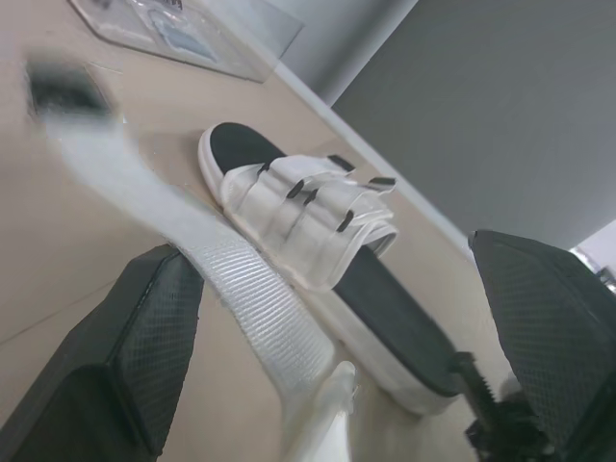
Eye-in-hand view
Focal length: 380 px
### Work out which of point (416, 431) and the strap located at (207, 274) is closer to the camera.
The strap located at (207, 274)

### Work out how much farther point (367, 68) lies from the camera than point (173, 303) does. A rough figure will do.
805 millimetres

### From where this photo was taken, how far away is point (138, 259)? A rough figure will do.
79 millimetres

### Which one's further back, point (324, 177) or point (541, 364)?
Point (324, 177)

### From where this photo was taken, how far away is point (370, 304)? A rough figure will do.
254 millimetres

